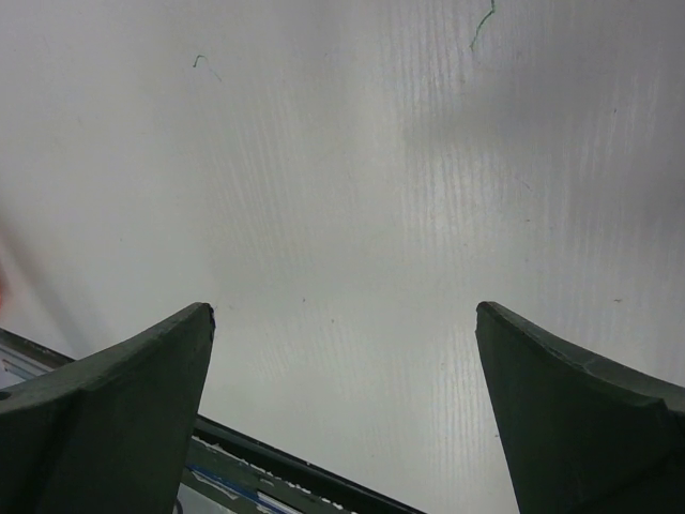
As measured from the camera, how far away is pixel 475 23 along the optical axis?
0.153m

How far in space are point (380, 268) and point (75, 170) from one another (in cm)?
24.3

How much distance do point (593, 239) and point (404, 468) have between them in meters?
0.210

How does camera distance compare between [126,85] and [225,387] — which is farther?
[225,387]

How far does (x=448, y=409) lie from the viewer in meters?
0.256

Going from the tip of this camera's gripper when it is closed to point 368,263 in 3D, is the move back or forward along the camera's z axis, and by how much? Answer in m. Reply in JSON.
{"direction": "forward", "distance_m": 0.082}

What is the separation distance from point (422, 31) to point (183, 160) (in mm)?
158

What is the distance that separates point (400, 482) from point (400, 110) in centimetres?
25.5

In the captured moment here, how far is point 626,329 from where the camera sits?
17.9 cm

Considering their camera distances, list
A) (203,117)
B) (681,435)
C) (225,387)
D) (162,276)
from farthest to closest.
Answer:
(225,387) > (162,276) > (203,117) > (681,435)

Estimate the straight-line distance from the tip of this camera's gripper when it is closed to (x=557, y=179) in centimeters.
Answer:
9.0

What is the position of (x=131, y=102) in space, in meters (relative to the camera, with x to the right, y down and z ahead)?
(-0.119, -0.087, 0.262)

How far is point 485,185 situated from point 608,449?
12.2cm

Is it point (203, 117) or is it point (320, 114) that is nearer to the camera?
point (320, 114)

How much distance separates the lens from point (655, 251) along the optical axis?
0.523ft

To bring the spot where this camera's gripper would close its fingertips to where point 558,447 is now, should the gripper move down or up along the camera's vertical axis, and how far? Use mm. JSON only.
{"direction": "down", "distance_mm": 21}

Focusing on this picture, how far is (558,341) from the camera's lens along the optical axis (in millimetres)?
108

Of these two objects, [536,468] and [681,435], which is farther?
[536,468]

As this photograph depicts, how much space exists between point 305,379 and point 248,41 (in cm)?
21.1

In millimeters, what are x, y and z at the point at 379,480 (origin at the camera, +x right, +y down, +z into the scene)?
(27, 161, 332)

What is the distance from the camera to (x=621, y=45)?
13.6cm

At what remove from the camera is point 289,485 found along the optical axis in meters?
0.415

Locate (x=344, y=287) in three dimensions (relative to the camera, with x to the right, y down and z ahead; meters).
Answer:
(0.001, 0.016, 0.250)

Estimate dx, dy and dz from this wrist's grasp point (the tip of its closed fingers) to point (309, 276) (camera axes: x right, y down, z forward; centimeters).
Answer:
(-1.8, -0.6, 11.0)

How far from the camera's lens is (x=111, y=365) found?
9.3 cm

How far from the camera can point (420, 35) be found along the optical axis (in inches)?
6.46

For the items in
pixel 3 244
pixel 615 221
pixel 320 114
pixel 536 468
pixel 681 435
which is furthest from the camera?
pixel 3 244
